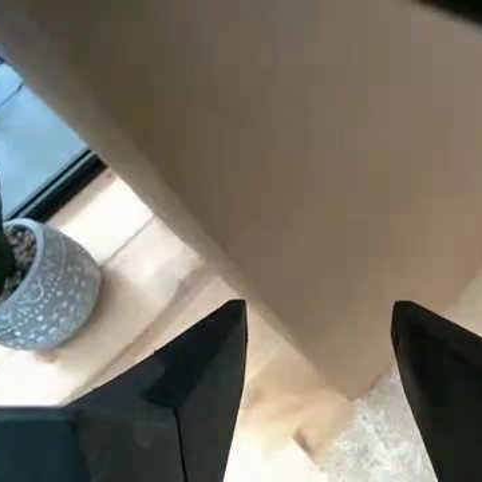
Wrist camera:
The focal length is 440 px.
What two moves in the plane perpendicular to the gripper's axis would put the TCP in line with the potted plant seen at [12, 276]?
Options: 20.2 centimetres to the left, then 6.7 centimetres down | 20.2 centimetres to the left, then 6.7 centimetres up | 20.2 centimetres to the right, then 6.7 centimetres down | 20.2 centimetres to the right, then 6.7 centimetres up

20.2 centimetres to the left, then 6.7 centimetres down

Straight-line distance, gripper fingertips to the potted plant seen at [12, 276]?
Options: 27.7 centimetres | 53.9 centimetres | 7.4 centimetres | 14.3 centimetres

27.7 centimetres

